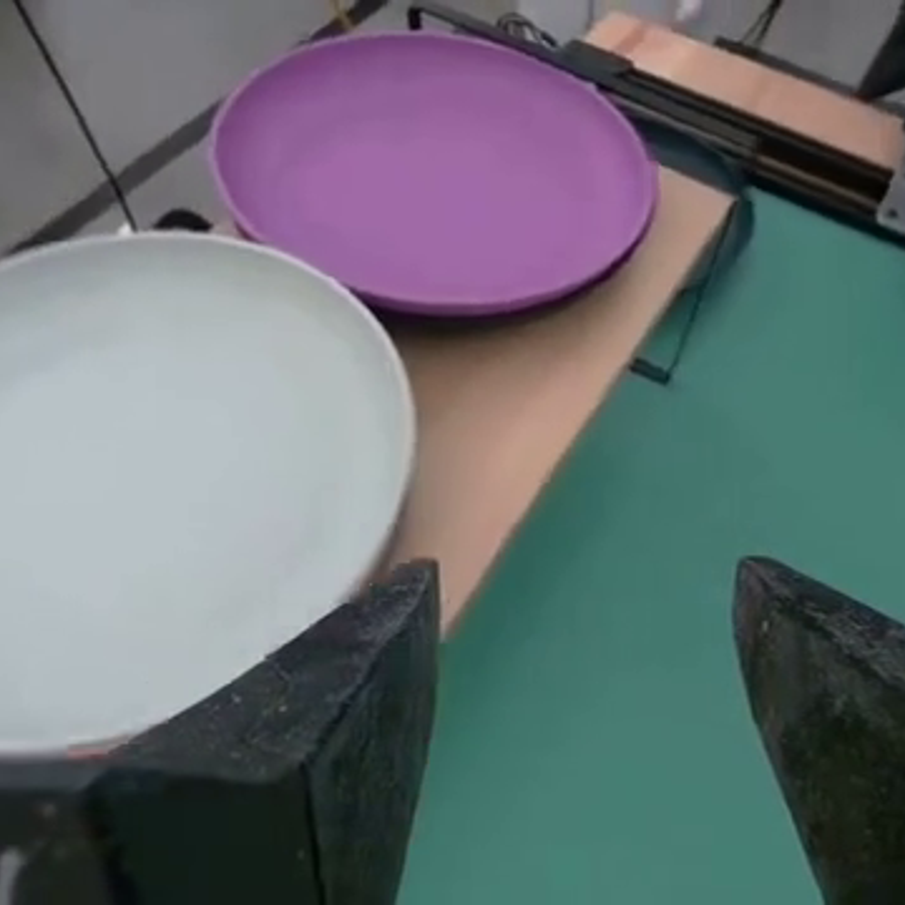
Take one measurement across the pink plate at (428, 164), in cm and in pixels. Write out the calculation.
Actual span ≈ 18.9 cm
Edge pixels: (214, 140), (652, 208)
Span in the image = √((652 - 214)² + (208 - 140)²) = 443 px
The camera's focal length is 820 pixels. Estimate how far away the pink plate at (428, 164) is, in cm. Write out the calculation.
Depth = focal length × actual span / span in the image = 820 × 18.9 / 443 = 35.0 cm
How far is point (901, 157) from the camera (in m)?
0.65
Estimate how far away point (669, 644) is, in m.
0.43
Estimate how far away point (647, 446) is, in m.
0.50
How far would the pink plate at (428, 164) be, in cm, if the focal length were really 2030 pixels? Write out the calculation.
Depth = focal length × actual span / span in the image = 2030 × 18.9 / 443 = 86.6 cm
